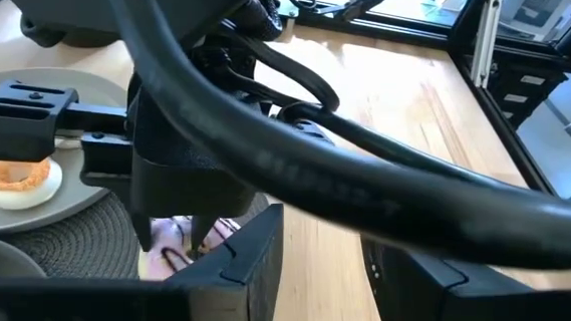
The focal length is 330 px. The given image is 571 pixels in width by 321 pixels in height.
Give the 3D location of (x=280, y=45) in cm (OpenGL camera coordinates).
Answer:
(-0.8, 17.8, -50.4)

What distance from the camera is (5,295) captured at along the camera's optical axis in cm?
3.4

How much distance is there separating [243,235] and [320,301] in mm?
197

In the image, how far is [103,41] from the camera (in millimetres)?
423

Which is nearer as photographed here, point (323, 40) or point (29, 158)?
point (29, 158)

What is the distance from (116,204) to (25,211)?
0.06 meters

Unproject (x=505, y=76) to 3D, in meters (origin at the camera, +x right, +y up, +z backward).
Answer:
(0.434, 0.165, -0.634)

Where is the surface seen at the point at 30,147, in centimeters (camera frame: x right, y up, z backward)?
(-11.0, 0.5, -13.9)

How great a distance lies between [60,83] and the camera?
0.34 meters

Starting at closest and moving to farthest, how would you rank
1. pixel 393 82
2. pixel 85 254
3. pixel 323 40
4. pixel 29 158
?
1. pixel 29 158
2. pixel 85 254
3. pixel 393 82
4. pixel 323 40

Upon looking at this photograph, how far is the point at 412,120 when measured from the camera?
43.6 centimetres

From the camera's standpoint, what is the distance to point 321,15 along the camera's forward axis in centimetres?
55.6

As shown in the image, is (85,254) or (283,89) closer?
(85,254)

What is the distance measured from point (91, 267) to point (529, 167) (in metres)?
0.48

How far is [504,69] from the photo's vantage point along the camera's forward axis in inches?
24.59

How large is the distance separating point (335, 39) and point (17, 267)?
1.674 ft

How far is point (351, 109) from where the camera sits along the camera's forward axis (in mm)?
427

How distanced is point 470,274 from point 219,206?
0.296 ft

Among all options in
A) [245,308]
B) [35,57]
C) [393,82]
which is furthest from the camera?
[393,82]

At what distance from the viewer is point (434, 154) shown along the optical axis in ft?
1.30

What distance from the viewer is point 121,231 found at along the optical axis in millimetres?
258

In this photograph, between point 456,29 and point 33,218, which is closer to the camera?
point 33,218
